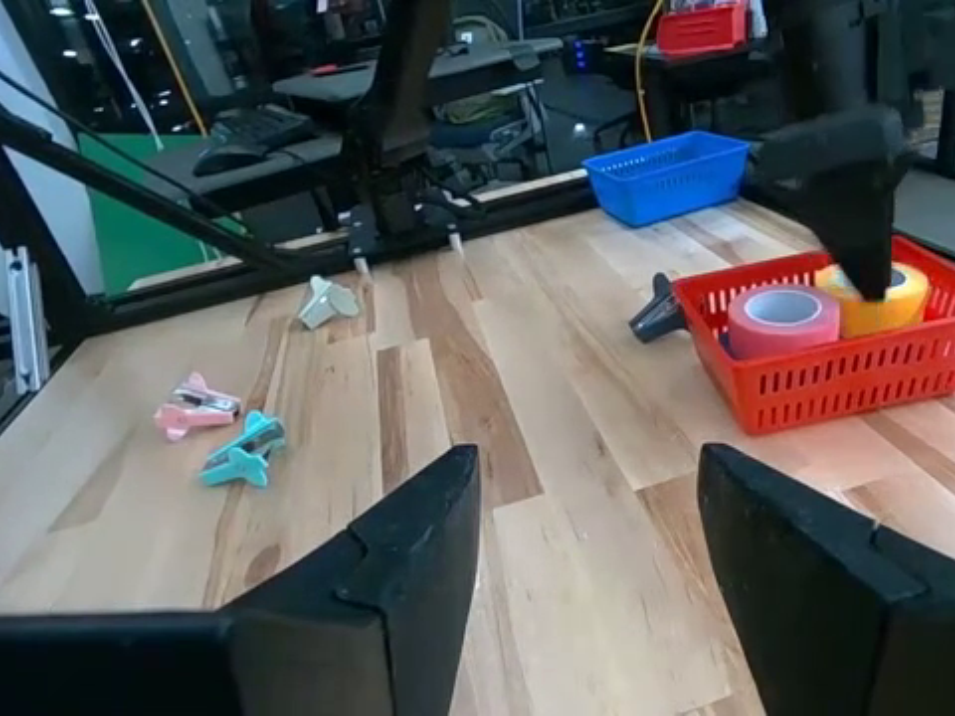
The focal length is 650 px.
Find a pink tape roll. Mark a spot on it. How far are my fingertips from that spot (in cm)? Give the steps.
Where the fingertips would meet: at (596, 470), depth: about 10.9 cm
Pink tape roll: at (784, 317), depth: about 36.9 cm
Ahead = object depth - fingertip depth = 36.9 - 10.9 = 26.0 cm
Right of the fingertips: about 13.3 cm
Down from the fingertips: about -4.3 cm
Straight-line distance = sqrt(ahead^2 + right^2 + down^2) = sqrt(26.0^2 + 13.3^2 + (-4.3)^2) = 29.5 cm
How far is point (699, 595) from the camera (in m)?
0.28
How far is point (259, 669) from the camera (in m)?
0.04
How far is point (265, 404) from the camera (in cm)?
49.4
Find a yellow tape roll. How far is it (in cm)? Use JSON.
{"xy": [890, 315], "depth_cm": 35.7}
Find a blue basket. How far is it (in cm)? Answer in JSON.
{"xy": [669, 178], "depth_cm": 65.9}
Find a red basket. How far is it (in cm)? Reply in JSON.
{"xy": [850, 376], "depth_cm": 34.1}
